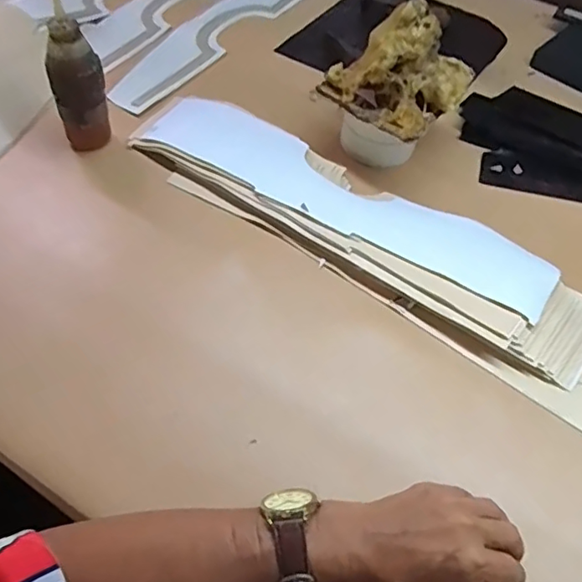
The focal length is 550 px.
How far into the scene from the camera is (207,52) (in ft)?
2.339

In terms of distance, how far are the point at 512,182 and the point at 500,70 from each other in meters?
0.206

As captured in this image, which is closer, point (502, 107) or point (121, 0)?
point (502, 107)

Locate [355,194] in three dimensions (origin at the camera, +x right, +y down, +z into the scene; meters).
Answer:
(0.067, -0.101, 0.582)

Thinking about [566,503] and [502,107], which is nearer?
[566,503]

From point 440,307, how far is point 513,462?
14.0 cm

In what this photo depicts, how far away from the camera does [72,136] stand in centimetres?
57.0

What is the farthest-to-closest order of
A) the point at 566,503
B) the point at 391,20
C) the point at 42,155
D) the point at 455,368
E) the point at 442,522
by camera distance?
the point at 42,155 > the point at 391,20 > the point at 455,368 > the point at 566,503 > the point at 442,522

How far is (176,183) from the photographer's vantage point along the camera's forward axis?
0.567 metres

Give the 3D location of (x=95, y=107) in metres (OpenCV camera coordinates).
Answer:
(-0.196, -0.182, 0.544)

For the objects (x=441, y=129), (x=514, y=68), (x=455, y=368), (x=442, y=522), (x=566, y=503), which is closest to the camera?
(x=442, y=522)

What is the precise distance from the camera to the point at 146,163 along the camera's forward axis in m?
0.586

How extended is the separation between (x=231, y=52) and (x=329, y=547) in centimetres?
62.6

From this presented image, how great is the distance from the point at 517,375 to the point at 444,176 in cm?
25.2

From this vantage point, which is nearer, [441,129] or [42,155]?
[42,155]

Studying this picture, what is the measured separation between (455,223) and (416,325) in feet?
0.388

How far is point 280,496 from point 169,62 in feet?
1.839

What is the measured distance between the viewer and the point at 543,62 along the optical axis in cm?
74.7

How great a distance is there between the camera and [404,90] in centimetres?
53.8

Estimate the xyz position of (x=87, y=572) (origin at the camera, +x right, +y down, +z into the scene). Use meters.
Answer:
(-0.118, 0.163, 0.307)

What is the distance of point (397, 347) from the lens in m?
0.488

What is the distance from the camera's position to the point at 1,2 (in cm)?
68.0

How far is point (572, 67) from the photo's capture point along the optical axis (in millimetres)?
754
